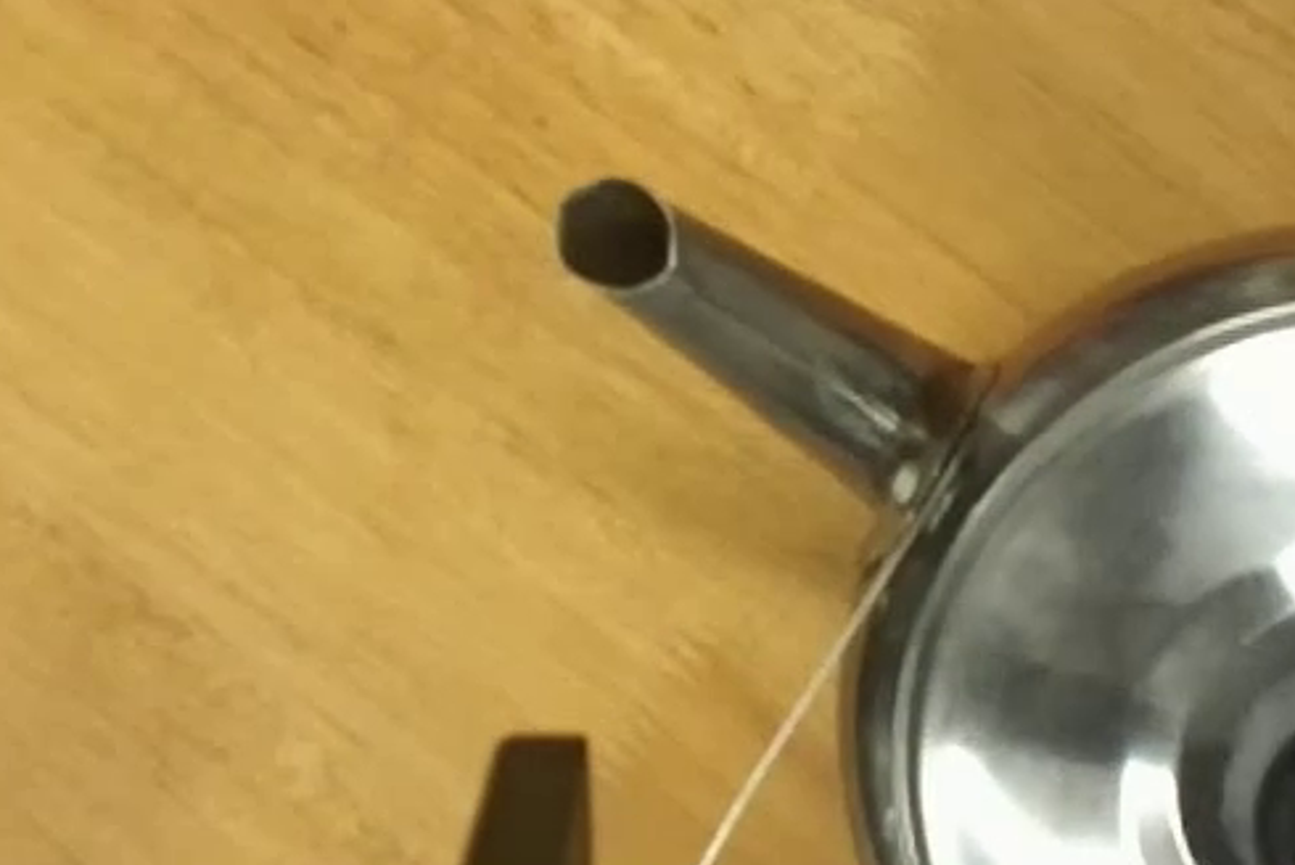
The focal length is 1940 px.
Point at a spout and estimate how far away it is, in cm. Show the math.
Location: (783, 345)
Edge pixels: (722, 383), (787, 268)
Size in the image = √((787 - 722)² + (383 - 268)²) = 132 px
True size ≈ 1.5 cm
Depth = focal length × true size / size in the image = 1940 × 1.5 / 132 = 22.0 cm
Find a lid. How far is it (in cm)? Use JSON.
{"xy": [1113, 559], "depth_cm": 19.3}
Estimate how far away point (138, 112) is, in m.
0.290
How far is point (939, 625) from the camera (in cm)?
19.9
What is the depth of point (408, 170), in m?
0.285
